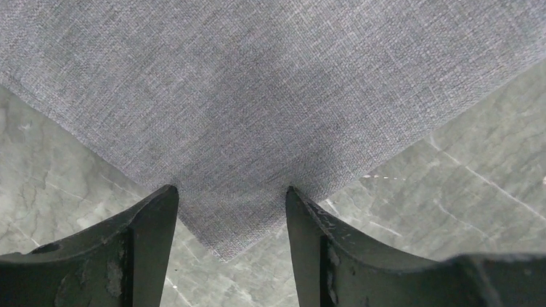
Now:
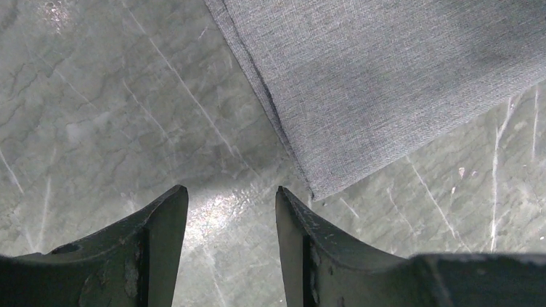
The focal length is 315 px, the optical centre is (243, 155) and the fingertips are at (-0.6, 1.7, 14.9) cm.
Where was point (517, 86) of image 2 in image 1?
out of view
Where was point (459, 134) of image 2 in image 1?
[539, 111]
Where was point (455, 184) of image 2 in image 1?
out of view
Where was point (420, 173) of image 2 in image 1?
[480, 172]
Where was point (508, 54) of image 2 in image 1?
out of view
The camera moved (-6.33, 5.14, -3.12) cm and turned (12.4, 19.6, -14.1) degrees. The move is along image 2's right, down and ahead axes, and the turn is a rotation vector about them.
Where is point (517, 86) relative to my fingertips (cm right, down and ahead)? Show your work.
Match in image 1: out of view, so can't triangulate
Depth ≈ 17.9 cm
Right of the camera ≈ 15.8 cm
Down from the camera ≈ -4.0 cm
From the fingertips = (right, down, depth) - fingertips = (15.8, -4.0, 17.9) - (-0.6, 1.7, 14.9) = (16.4, -5.7, 3.0) cm
Would closing now pinch that exact spot? no
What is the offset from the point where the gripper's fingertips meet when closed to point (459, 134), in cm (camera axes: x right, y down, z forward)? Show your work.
Match in image 1: (539, 111)
Lens distortion: small
With the camera's turn undone = (539, 111) rotated by (-12.4, -19.6, 14.1) degrees = (378, 229)
Disparity in y = 229 - 134 = 95 px
Pixels from centre = 229 - 155 = 74 px
Depth = (focal length * move down - pixels from centre * move ahead) / disparity = (315 * 5.14 - 74 * (-3.12)) / 95 = (1619.1 - (-230.88)) / 95 = 1849.98 / 95 = 19.5 cm
Right of the camera ≈ 13.6 cm
Down from the camera ≈ -1.3 cm
From the fingertips = (right, down, depth) - fingertips = (13.6, -1.3, 19.5) - (-0.6, 1.7, 14.9) = (14.2, -3.0, 4.6) cm
Would closing now pinch that exact spot? no
